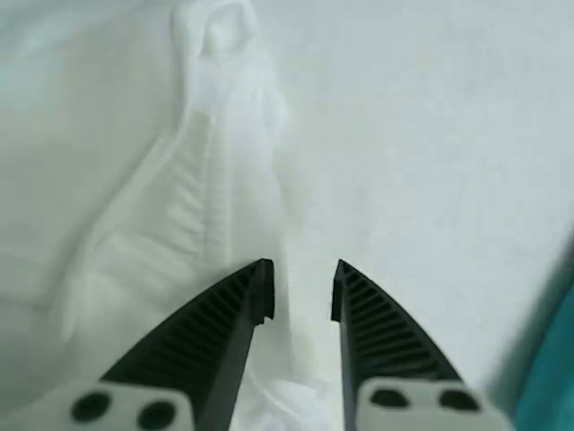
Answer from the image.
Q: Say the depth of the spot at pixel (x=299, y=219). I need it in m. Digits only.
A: 0.158
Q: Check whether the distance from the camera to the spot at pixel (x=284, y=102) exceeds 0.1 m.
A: Yes
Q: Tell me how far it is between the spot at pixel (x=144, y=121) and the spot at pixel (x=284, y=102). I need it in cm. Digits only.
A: 5.3
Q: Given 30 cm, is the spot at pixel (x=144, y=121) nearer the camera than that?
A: Yes
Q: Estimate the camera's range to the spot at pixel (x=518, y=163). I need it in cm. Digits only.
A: 15.9
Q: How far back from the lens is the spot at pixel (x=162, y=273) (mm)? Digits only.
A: 155
